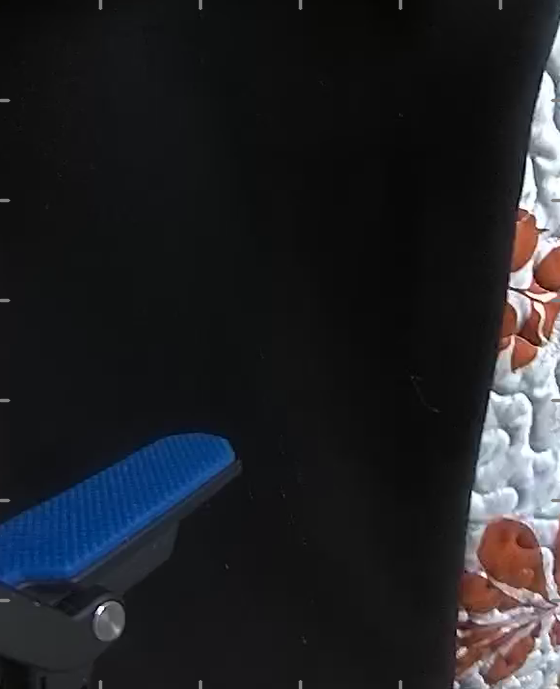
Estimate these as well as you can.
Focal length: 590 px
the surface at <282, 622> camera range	0.202 m
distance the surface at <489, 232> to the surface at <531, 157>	0.045 m
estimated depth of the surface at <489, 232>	0.135 m
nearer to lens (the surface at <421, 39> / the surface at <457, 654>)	The surface at <421, 39>
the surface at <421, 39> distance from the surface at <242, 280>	0.067 m
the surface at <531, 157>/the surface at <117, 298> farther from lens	The surface at <531, 157>
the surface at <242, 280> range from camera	0.136 m
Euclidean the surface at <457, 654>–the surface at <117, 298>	0.260 m
